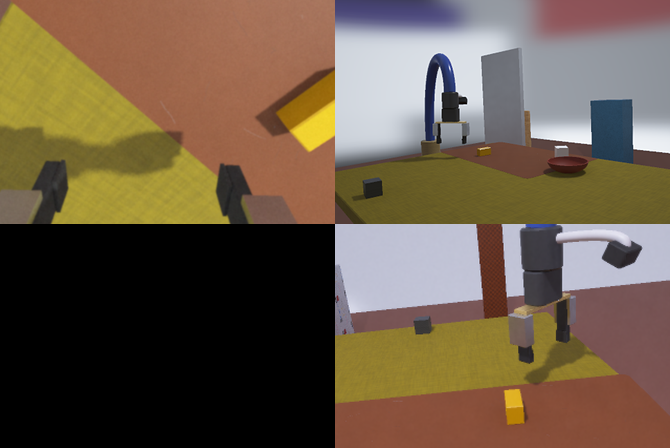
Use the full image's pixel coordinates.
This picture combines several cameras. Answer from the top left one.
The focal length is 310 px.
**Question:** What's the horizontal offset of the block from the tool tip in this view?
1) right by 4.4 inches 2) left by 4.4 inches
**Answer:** 1

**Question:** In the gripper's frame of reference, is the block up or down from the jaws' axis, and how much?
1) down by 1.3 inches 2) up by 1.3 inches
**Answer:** 2

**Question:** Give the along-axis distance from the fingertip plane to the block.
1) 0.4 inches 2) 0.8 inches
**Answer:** 2

